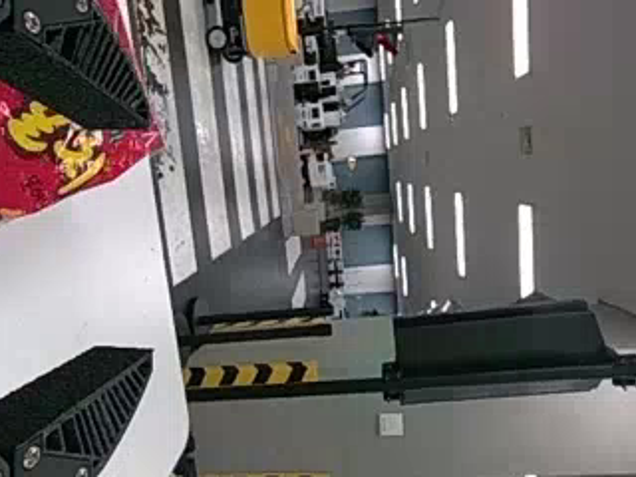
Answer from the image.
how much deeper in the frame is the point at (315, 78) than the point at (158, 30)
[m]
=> About 6.40 metres.
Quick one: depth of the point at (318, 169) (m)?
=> About 9.20 metres.
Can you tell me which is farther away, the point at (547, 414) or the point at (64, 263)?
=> The point at (547, 414).
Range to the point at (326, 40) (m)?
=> About 9.01 metres.
